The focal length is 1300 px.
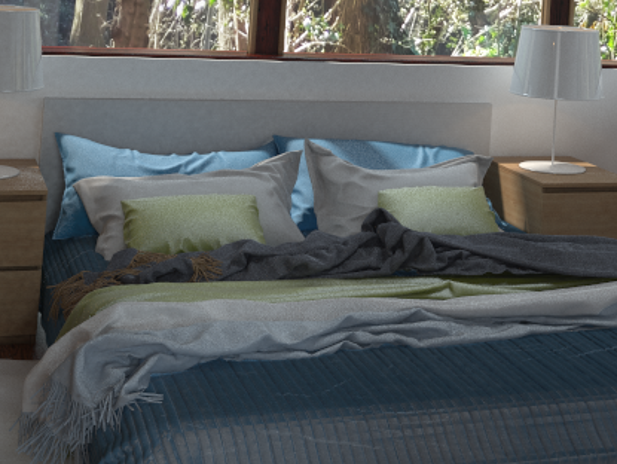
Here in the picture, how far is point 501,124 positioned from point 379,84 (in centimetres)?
60

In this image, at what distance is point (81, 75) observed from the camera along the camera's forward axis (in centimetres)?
522

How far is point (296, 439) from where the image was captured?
10.7 feet

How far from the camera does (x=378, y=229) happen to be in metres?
4.39

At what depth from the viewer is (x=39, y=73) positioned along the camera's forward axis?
15.7 feet

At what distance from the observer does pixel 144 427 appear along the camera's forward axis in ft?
10.7

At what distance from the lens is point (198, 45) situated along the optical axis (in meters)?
5.45

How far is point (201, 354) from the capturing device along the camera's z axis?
355cm

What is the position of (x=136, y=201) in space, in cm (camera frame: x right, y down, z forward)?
(-59, -11, 472)

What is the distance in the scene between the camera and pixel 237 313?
12.6 ft

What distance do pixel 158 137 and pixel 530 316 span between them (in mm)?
1897

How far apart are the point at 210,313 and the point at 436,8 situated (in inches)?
93.7

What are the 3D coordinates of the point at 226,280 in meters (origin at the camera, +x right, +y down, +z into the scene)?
(-0.25, 0.14, 4.23)

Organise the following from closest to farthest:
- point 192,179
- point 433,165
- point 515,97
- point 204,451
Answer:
1. point 204,451
2. point 192,179
3. point 433,165
4. point 515,97

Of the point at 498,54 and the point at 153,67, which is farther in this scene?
the point at 498,54

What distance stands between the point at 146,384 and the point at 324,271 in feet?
2.99

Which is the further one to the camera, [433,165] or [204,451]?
[433,165]

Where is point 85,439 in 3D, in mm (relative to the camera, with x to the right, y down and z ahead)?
(-535, 481, 3525)

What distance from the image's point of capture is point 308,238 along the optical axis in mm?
4367

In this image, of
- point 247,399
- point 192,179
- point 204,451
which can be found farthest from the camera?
point 192,179

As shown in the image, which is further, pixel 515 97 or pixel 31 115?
pixel 515 97

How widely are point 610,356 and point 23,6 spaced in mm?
2490

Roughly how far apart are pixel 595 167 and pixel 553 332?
174 centimetres
